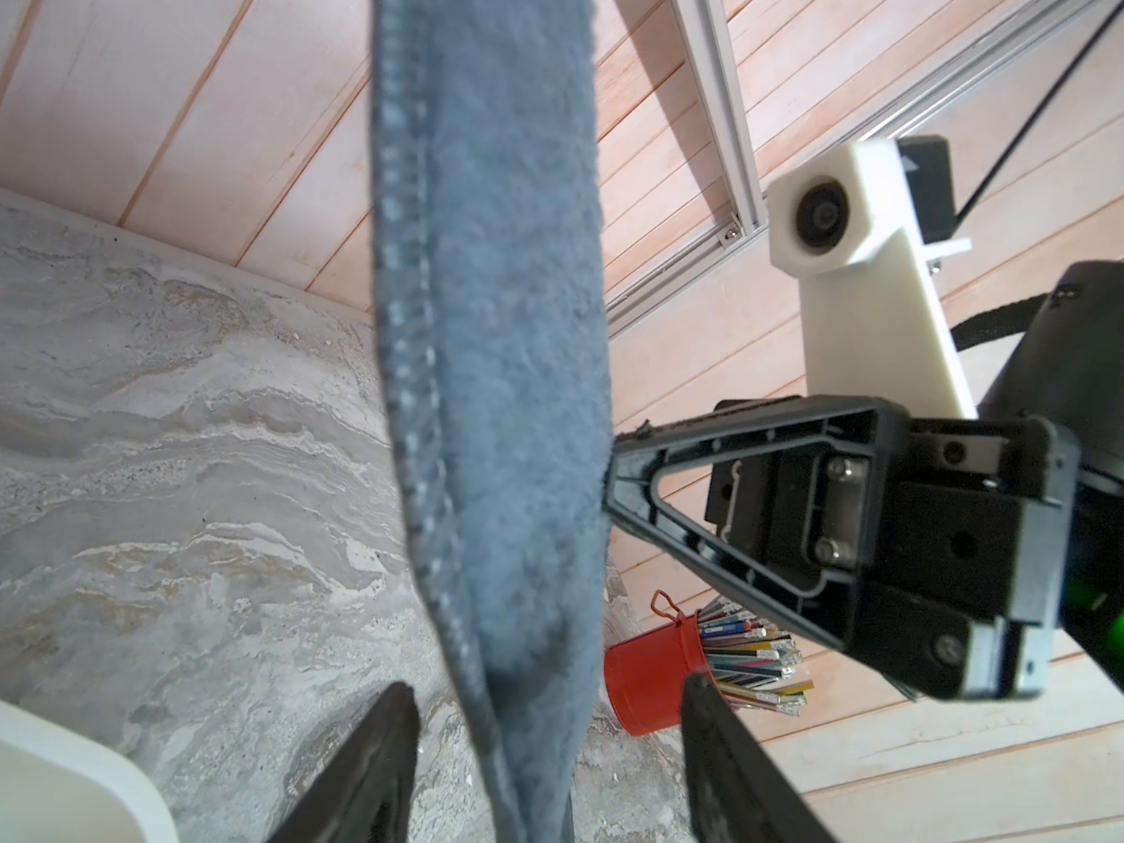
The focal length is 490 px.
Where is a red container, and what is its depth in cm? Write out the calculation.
Position in the image: (647, 667)
Opposite edges: (619, 721), (691, 615)
Size in the image = sqrt((691 - 619)^2 + (721 - 615)^2) = 128 px
Physical size ≈ 12.7 cm
Distance = focal length * physical size / size in the image = 490 * 12.7 / 128 = 48.6 cm
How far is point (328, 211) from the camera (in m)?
0.394
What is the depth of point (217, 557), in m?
0.267
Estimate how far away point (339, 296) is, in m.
0.477
